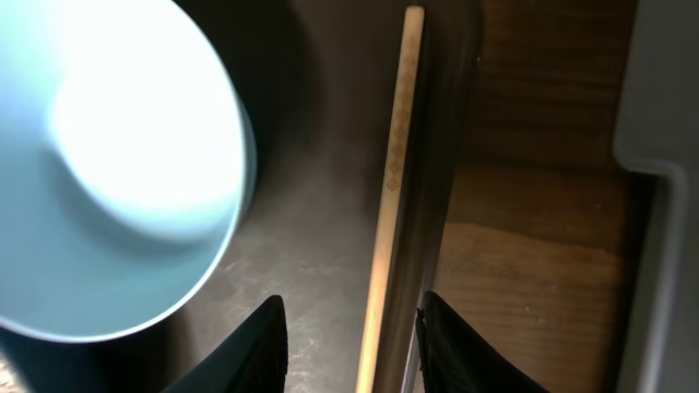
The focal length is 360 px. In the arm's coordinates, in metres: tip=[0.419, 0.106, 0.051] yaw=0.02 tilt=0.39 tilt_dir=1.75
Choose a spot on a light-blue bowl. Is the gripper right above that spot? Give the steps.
Light-blue bowl: pixel (95, 280)
Going straight down, the gripper lands at: (355, 268)
Gap right in the image ≈ -0.102 m
Gap up in the image ≈ -0.002 m
Image right, in the arm's axes = (cos(yaw), sin(yaw)) = (cos(0.02), sin(0.02)) = (1.000, 0.020)
Image up, in the arm's axes = (-sin(yaw), cos(yaw)) = (-0.020, 1.000)
Move = gap right · image right + gap up · image up = -0.102 · (1.000, 0.020) + (-0.002) · (-0.020, 1.000) = (-0.102, -0.004) m
Goal = tip + move = (0.419, 0.106) + (-0.102, -0.004) = (0.317, 0.102) m
Length of the move = √((-0.102)² + (-0.004)²) = 0.102 m
Lined up (within 0.02 m)? 0.102 ≥ 0.02, so no
